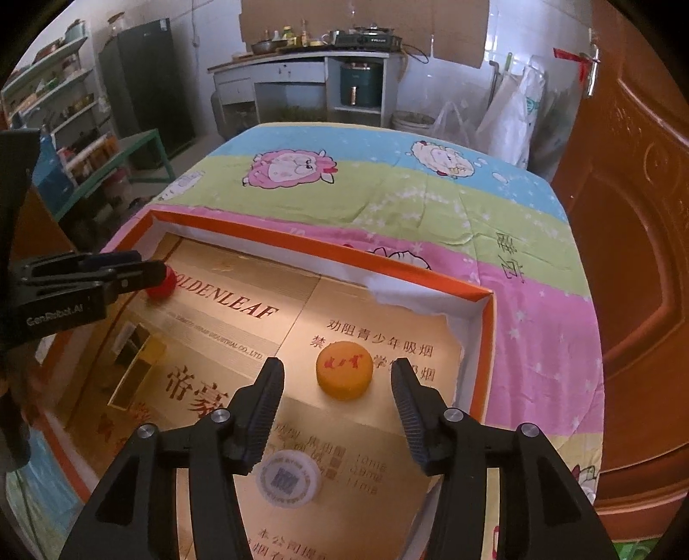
**Question:** closer one? point (290, 341) / point (329, 135)
Reply in plain English.
**Answer:** Point (290, 341) is the nearer one.

**Question:** Depth to point (258, 179), please. No need to be exact. Reply in plain English.
**Answer:** Somewhere near 28cm.

**Question:** If I'm looking through this camera, how far away is point (380, 76)? No need to be exact. Reply in plain English.
**Answer:** Point (380, 76) sits about 109cm away.

